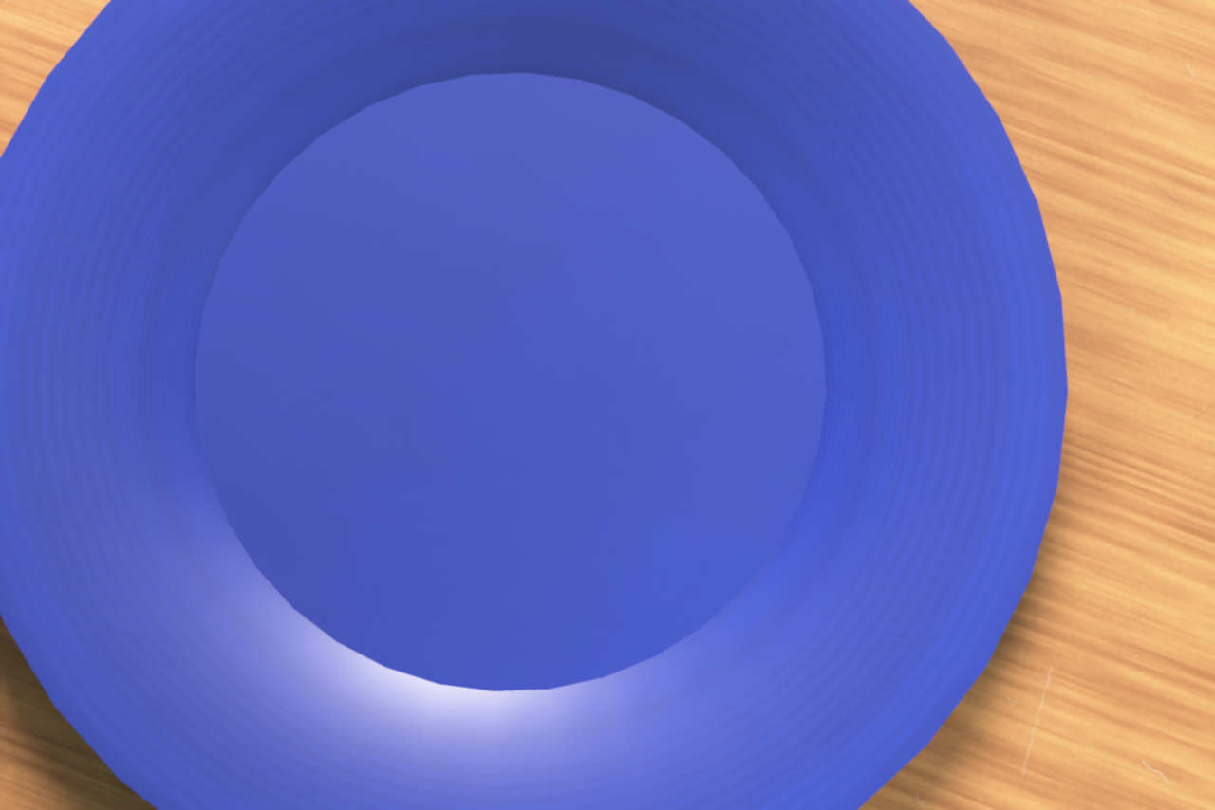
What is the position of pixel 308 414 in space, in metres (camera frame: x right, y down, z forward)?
(-0.060, 0.002, 0.701)

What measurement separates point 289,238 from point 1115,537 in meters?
0.18

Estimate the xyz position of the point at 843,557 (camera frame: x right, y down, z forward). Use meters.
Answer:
(0.047, 0.030, 0.691)

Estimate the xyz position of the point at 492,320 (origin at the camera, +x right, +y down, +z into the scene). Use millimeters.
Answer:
(-23, -17, 705)

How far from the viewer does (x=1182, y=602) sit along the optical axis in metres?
0.70

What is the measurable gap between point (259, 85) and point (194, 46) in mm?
15

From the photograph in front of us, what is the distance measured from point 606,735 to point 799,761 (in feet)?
0.13

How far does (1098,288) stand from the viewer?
710mm

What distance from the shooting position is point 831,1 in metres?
0.71

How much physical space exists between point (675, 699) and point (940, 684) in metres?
0.05

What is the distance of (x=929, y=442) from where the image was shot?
2.274 feet

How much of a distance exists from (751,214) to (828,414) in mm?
44

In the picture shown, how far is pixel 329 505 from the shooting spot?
2.289ft

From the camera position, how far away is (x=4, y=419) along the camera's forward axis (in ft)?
2.27

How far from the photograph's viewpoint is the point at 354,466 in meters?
0.70

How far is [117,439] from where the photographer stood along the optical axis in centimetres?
69.4

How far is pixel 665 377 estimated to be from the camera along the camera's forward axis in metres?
0.70
